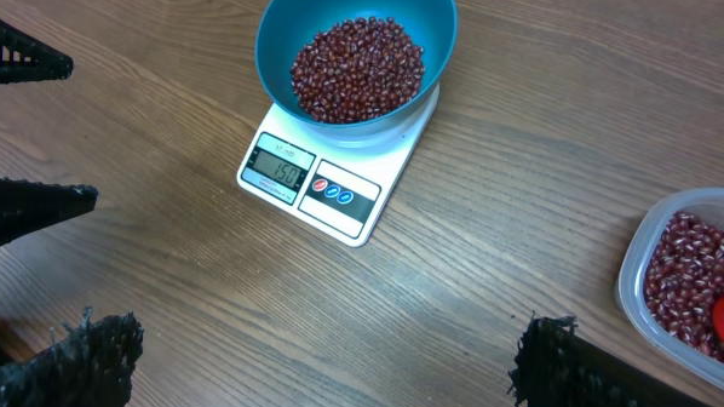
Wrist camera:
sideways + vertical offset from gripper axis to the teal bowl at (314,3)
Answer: 0.8 inches to the left, 3.2 inches up
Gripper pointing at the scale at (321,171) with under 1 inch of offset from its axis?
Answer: no
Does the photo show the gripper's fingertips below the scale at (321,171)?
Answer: yes
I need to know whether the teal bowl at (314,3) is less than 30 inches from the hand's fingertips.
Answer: yes
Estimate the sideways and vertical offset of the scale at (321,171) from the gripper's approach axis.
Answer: 0.5 inches to the left, 2.7 inches down
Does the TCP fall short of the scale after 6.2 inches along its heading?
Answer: yes
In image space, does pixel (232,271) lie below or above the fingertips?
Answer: above
